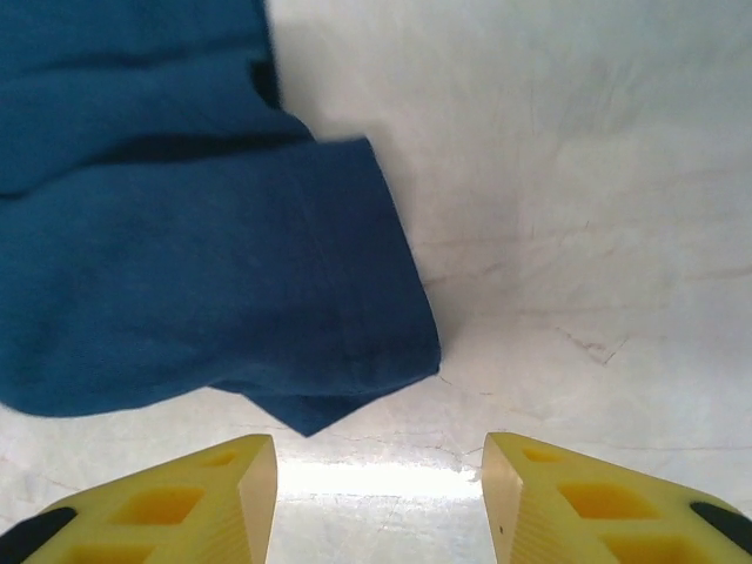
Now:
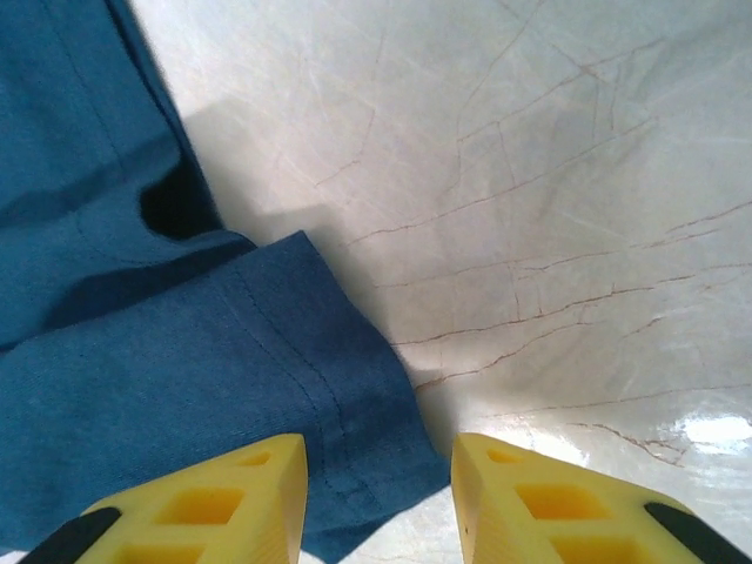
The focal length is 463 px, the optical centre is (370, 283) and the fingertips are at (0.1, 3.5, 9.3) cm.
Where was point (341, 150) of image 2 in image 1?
[407, 82]
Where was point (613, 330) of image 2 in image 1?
[582, 255]
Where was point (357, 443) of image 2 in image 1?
[372, 318]
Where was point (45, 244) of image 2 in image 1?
[137, 87]
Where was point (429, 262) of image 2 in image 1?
[455, 181]
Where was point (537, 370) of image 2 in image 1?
[520, 280]
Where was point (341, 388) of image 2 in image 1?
[361, 276]
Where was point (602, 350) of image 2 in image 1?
[571, 269]
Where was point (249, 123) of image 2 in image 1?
[333, 43]
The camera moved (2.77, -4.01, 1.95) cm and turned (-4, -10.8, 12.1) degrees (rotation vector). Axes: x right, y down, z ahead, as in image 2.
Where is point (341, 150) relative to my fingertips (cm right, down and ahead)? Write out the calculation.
In image 1: (407, 82)
Lens distortion: small
Corrected for the turn = (407, 82) rotated by (4, 10.8, -12.1) degrees = (450, 24)
Parallax in y = 24 - 150 = -126 px
Pixels from centre = 24 - 283 = -259 px
Depth = (focal length * move down - pixels from centre * move ahead) / parallax = (463 * (-4.01) - (-259) * 1.95) / (-126) = (-1856.63 - (-505.05)) / (-126) = -1351.58 / (-126) = 10.7 cm
Right of the camera = (x - centre x) * depth / focal length = (341 - 370) * 10.7 / 463 = -0.7 cm
Down from the camera = (y - centre y) * depth / focal length = (150 - 283) * 10.7 / 463 = -3.1 cm
Offset = (right, down, depth) - fingertips = (-0.7, -3.1, 10.7) - (0.1, 3.5, 9.3) = (-0.8, -6.6, 1.4) cm
Between the fingers? no
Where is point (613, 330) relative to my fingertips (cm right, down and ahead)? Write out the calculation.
In image 1: (582, 255)
Lens distortion: small
Corrected for the turn = (582, 255) rotated by (4, 10.8, -12.1) degrees = (685, 158)
Parallax in y = 158 - 330 = -172 px
Pixels from centre = 158 - 283 = -125 px
Depth = (focal length * move down - pixels from centre * move ahead) / parallax = (463 * (-4.01) - (-125) * 1.95) / (-172) = (-1856.63 - (-243.75)) / (-172) = -1612.88 / (-172) = 9.4 cm
Right of the camera = (x - centre x) * depth / focal length = (613 - 370) * 9.4 / 463 = 4.9 cm
Down from the camera = (y - centre y) * depth / focal length = (330 - 283) * 9.4 / 463 = 1.0 cm
Offset = (right, down, depth) - fingertips = (4.9, 1.0, 9.4) - (0.1, 3.5, 9.3) = (4.8, -2.5, 0.1) cm
Between the fingers? no
